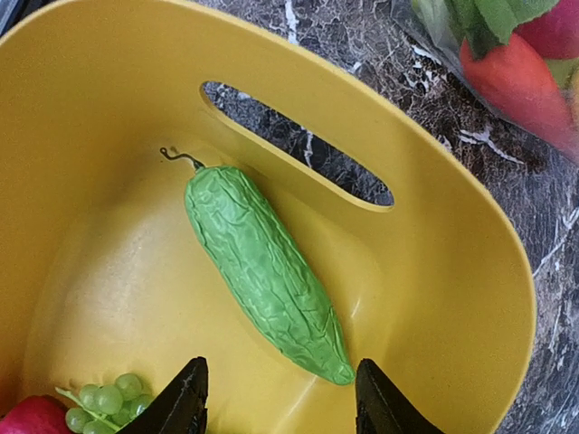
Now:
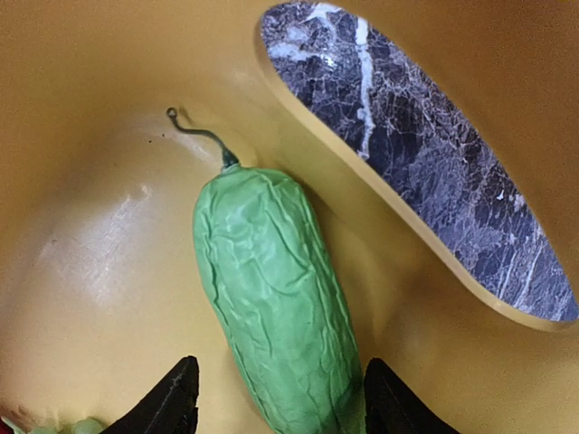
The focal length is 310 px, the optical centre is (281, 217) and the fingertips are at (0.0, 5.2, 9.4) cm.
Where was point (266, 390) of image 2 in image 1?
[247, 297]
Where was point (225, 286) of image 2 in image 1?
[207, 231]
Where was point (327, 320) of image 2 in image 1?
[269, 238]
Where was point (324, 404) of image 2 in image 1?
[288, 301]
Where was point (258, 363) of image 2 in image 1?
[237, 277]
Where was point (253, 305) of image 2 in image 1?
[223, 237]
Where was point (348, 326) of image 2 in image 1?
[292, 247]
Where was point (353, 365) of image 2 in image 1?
[304, 273]
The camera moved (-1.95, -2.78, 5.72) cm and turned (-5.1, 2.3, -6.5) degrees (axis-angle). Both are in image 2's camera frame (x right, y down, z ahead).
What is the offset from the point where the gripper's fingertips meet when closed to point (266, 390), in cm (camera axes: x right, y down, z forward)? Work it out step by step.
Match in image 1: (247, 297)
Lens distortion: too large to triangulate
Estimated depth ≈ 8.2 cm
Right of the camera ≈ -0.4 cm
Down from the camera ≈ 5.1 cm
Offset = (right, down, depth) - fingertips = (-0.4, 5.1, 8.2) - (0.0, 5.2, 9.4) = (-0.4, -0.1, -1.2) cm
Is that point where the fingertips would close? yes
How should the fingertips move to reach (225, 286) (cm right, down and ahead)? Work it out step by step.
Match in image 1: (207, 231)
Lens distortion: small
Corrected for the turn = (207, 231) rotated by (5.1, -2.3, 6.5) degrees = (194, 194)
Parallax in y = 194 - 286 = -92 px
Pixels from centre = 194 - 217 = -23 px
Depth = (focal length · move down - pixels from centre · move ahead) / parallax = (310 · (-2.78) - (-23) · 5.72) / (-92) = (-861.8 - (-131.56)) / (-92) = -730.24 / (-92) = 7.9 cm
Right of the camera = (x - centre x) · depth / focal length = (225 - 281) · 7.9 / 310 = -1.4 cm
Down from the camera = (y - centre y) · depth / focal length = (286 - 217) · 7.9 / 310 = 1.8 cm
Offset = (right, down, depth) - fingertips = (-1.4, 1.8, 7.9) - (0.0, 5.2, 9.4) = (-1.4, -3.4, -1.5) cm
Is that point where the fingertips would close? no
